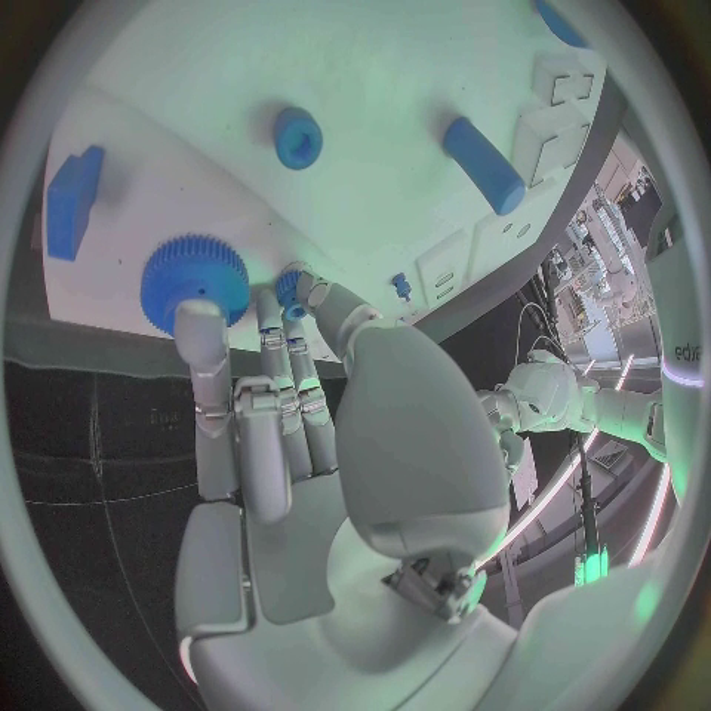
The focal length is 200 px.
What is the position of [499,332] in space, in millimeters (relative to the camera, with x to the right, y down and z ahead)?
(574, -70, 630)

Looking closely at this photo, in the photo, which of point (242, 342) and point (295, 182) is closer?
point (295, 182)

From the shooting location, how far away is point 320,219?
8.8 centimetres

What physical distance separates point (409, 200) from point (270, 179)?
0.247ft

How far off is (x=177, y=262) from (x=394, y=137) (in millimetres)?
102

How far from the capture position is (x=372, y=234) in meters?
0.114

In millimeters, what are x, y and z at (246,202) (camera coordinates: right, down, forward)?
(-45, -54, 72)

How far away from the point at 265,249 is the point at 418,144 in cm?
8.7

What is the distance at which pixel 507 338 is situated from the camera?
0.620 m

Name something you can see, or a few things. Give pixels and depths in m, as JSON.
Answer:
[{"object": "blue gear", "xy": [194, 277], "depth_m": 0.075}]

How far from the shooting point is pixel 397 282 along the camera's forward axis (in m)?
0.179

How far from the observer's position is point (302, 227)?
87 mm

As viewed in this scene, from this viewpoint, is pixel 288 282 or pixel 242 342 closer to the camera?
pixel 288 282

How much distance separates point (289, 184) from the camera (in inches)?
2.57

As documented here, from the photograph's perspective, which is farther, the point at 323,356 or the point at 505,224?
the point at 323,356

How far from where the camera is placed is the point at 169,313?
8.0 centimetres

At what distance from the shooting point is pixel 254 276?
112 mm
